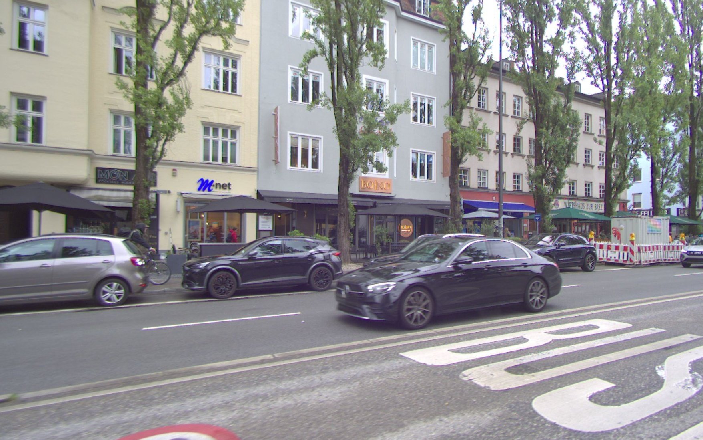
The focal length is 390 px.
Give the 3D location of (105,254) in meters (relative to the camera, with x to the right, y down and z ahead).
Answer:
(-5.51, 0.75, 8.98)

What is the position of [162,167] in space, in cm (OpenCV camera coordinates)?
(-938, -249, 1985)

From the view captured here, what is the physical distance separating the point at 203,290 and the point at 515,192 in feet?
91.0

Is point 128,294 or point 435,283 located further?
point 128,294

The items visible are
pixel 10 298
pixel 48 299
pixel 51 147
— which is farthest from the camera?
pixel 51 147

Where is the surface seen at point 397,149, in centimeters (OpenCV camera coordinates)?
(309, -457, 2648)

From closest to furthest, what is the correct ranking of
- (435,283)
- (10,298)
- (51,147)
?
1. (435,283)
2. (10,298)
3. (51,147)

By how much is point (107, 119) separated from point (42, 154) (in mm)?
3187

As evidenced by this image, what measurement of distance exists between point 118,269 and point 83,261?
2.23 ft

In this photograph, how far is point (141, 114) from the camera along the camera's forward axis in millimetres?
12461

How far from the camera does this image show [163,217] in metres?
19.9

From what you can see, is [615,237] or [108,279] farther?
[615,237]

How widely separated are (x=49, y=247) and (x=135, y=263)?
1.64 m

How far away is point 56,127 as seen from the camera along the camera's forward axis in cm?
1717

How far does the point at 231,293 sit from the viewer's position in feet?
33.1

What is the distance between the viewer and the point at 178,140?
66.4 ft

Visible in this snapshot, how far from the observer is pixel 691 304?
7.15 metres

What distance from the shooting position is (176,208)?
793 inches

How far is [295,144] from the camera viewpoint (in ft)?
76.2

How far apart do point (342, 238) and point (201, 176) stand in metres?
8.50

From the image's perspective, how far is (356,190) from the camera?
24.2m

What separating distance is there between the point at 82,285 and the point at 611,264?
20.5m
